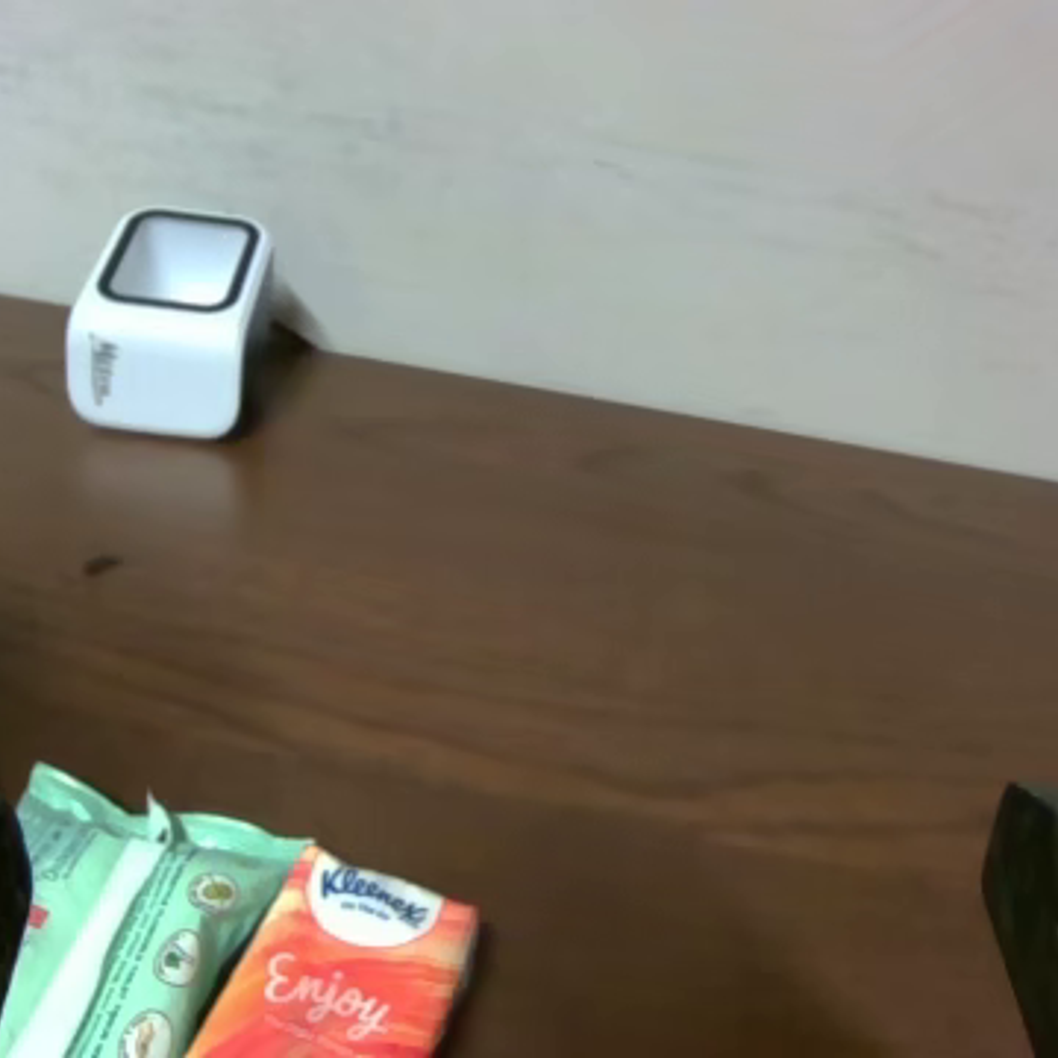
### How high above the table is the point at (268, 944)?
About 33mm

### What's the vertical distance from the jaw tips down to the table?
About 163mm

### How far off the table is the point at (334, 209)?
About 91mm

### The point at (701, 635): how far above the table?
About 0mm

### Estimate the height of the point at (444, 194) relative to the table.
About 110mm

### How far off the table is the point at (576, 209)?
About 115mm

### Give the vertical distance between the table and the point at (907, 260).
About 119mm

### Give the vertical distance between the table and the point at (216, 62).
About 161mm

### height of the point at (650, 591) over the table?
About 0mm

